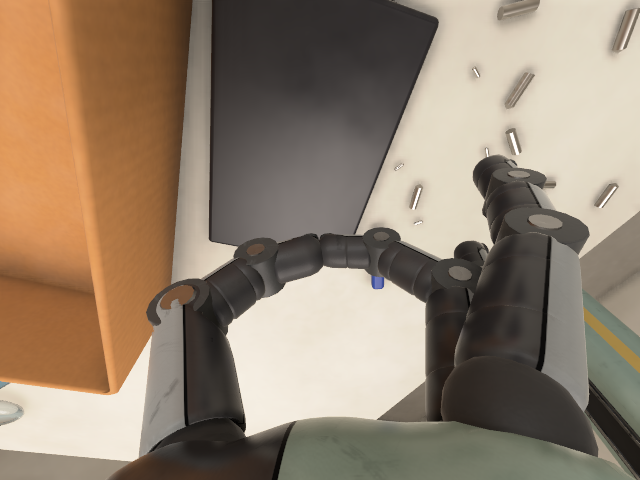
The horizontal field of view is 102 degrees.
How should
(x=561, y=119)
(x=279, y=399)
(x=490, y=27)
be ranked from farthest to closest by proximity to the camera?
1. (x=279, y=399)
2. (x=561, y=119)
3. (x=490, y=27)

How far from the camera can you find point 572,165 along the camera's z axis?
258 mm

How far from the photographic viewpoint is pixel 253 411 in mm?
556

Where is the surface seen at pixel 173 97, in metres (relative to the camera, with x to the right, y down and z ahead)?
(-0.109, -0.106, 0.192)

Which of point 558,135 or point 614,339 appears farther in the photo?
point 614,339

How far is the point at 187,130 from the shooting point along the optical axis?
0.758 feet

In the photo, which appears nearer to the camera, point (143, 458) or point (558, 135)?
point (143, 458)

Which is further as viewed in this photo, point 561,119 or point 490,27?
point 561,119

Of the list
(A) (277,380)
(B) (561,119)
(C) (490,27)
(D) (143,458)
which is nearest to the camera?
(D) (143,458)

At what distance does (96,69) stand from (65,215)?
23.0cm

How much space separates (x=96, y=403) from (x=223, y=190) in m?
0.58

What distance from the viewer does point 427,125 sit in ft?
0.77

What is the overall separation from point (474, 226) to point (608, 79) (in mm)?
157

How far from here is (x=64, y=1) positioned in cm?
9.4

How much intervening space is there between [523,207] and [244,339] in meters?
0.41

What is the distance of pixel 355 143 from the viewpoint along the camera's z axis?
0.23m

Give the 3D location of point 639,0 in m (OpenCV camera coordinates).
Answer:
(0.233, -0.174, 0.188)

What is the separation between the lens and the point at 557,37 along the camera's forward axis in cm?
19.9

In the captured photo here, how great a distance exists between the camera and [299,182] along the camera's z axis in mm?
251

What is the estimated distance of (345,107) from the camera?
0.703 feet

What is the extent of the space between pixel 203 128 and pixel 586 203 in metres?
0.40

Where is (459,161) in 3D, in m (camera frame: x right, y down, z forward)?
(0.137, -0.077, 0.253)

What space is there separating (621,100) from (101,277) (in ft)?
1.43
